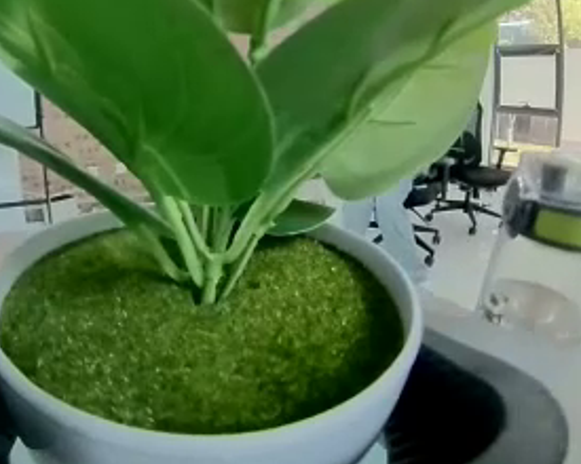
range to the spot at pixel (459, 283): 1.83 m
point-to-point distance the spot at pixel (39, 125)–the spot at pixel (461, 290): 2.47 m
the spot at pixel (493, 85) distance from viewpoint: 4.09 m
the spot at pixel (39, 125) distance from lens: 1.30 m
the spot at pixel (461, 290) depth: 1.77 m
